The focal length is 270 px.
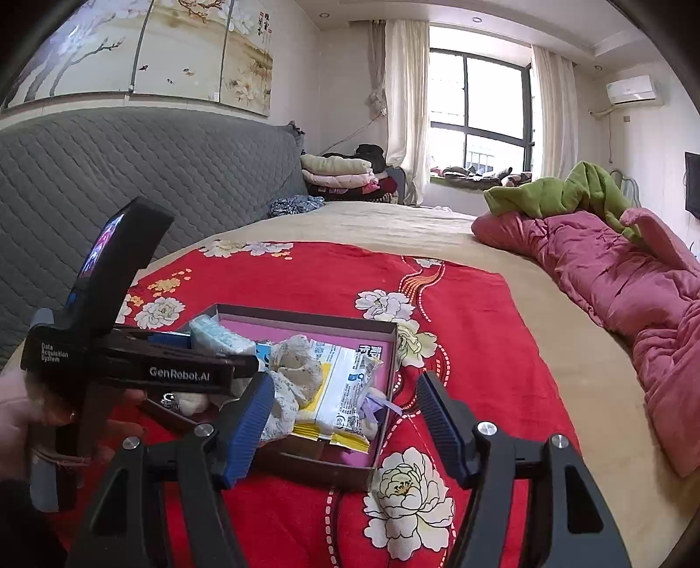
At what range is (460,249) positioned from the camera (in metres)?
0.82

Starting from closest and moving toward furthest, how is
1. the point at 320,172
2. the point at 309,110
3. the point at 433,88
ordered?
the point at 320,172 < the point at 309,110 < the point at 433,88

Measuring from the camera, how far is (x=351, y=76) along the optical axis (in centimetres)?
208.8

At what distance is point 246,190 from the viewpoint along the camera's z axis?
3.755 feet

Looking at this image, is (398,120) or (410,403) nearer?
(410,403)

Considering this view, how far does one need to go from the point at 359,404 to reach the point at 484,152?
12.223ft

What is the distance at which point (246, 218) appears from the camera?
3.839 ft

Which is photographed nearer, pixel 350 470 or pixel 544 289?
pixel 350 470

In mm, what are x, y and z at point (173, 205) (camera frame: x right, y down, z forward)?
(-609, -352, 747)

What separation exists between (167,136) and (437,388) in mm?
1081

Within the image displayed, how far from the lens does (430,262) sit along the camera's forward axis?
62.3cm

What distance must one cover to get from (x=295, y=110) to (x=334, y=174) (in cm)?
87.1

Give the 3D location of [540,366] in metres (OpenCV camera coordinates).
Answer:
(0.273, 0.085, 0.300)

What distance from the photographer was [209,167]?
0.90 m

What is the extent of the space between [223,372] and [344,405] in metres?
0.10

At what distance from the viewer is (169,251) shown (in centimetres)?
75.4

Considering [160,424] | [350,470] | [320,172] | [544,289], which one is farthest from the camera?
[320,172]

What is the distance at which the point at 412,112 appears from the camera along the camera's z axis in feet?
6.75

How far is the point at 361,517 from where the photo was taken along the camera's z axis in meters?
0.16

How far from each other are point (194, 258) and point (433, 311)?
2.022 ft

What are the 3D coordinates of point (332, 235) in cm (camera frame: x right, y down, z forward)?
(-5.2, -24.3, 90.3)

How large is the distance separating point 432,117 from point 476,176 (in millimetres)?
1101

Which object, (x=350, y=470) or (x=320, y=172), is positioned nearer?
(x=350, y=470)
